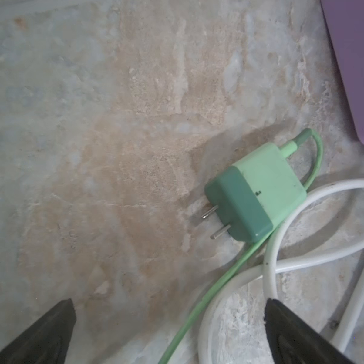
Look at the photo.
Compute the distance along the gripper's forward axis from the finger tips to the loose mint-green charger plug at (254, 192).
Approximately 4.3 centimeters.
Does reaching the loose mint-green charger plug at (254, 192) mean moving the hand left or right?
Hmm, right.
